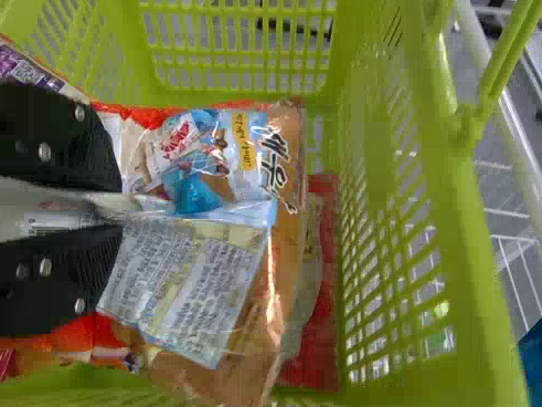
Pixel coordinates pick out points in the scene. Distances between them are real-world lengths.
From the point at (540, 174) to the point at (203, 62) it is thirty centimetres.
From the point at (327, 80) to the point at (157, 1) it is sixteen centimetres.
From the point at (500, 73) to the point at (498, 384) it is twelve centimetres.
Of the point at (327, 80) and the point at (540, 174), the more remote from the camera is the point at (327, 80).
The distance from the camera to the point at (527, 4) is fifteen centimetres.
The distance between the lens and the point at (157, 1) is thirty-six centimetres.
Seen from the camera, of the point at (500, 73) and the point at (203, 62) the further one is the point at (203, 62).
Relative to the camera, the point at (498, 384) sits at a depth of fifteen centimetres.
